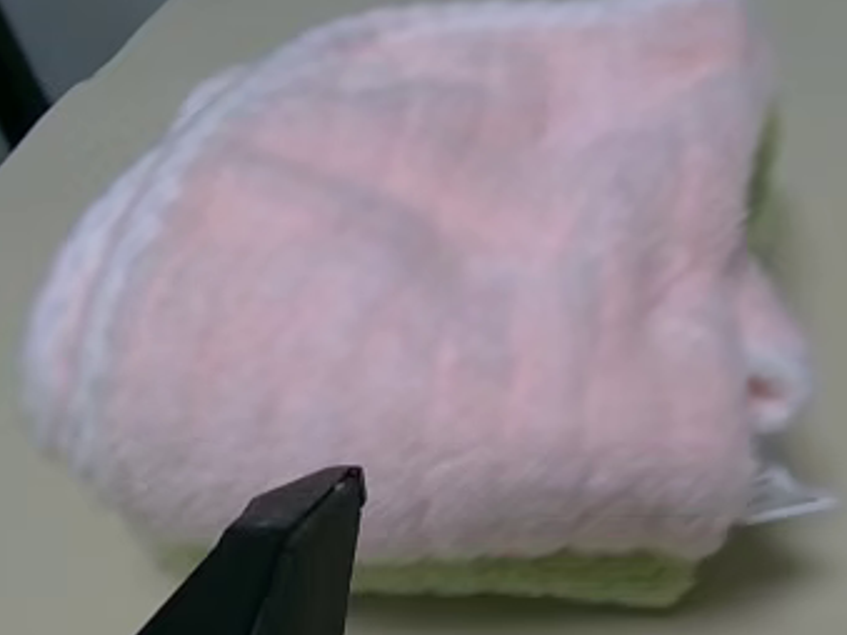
In this image, the depth of the towel located at x=450, y=273 is roughly 0.175 meters.
The width of the towel located at x=450, y=273 is 0.146 meters.
